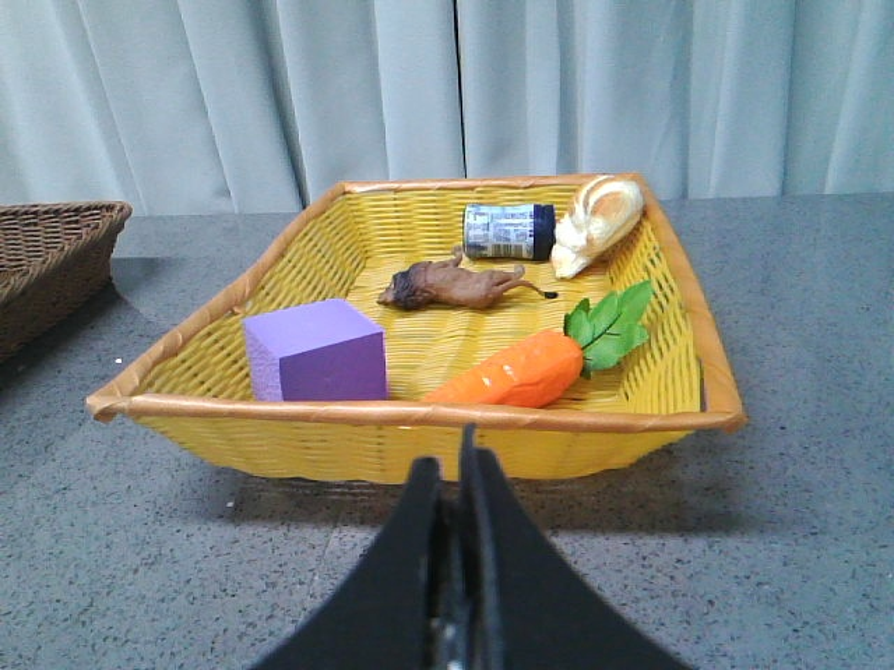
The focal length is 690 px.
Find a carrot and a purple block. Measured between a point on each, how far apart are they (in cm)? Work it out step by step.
Carrot: pixel (528, 373), depth ≈ 36.5 cm
Purple block: pixel (317, 349), depth ≈ 33.6 cm
Difference in the image plane ≈ 10.8 cm
Depth difference = 36.5 - 33.6 = 2.9 cm
Total distance = sqrt(difference in the image plane^2 + depth difference^2) = sqrt(10.8^2 + 2.9^2) = 11.2 cm
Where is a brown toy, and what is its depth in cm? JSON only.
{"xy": [426, 282], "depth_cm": 53.0}
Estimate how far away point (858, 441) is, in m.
0.374
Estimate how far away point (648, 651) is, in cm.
6.3
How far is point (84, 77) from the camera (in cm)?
77.1
